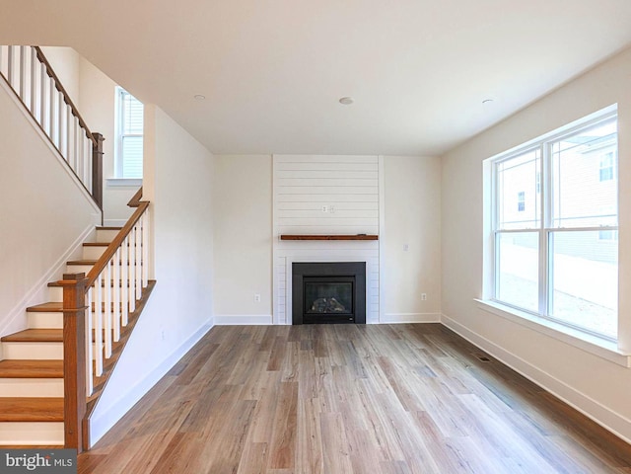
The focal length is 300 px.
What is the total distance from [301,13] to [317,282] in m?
3.56

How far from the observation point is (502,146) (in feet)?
10.4

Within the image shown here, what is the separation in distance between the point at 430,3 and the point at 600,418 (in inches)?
114

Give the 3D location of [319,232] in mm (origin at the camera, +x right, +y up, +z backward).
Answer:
(69, 69, -4633)

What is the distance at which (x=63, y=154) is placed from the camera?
120 inches

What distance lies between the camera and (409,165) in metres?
4.70

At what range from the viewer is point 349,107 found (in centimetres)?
283

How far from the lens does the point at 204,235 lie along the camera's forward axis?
4.18m

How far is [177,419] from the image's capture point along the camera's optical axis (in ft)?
7.18

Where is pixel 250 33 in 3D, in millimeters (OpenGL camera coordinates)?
(-384, 1212, -1781)

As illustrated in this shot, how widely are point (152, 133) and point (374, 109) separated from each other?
6.92 feet

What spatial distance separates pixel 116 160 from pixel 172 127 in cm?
216

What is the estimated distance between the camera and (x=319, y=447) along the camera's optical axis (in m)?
1.88

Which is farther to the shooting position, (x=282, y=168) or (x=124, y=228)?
(x=282, y=168)

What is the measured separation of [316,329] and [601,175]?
3.50 meters

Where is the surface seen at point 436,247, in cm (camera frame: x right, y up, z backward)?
(191, -16, -472)

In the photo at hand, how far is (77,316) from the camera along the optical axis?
1756 millimetres

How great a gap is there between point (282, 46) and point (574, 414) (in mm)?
3316

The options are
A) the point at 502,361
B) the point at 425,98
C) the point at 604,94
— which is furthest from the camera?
the point at 502,361

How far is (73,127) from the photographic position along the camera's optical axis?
10.7 feet

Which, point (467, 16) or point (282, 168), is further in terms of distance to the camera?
point (282, 168)

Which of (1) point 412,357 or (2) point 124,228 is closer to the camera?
(2) point 124,228

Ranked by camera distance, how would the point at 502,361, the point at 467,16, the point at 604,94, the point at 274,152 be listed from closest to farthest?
1. the point at 467,16
2. the point at 604,94
3. the point at 502,361
4. the point at 274,152
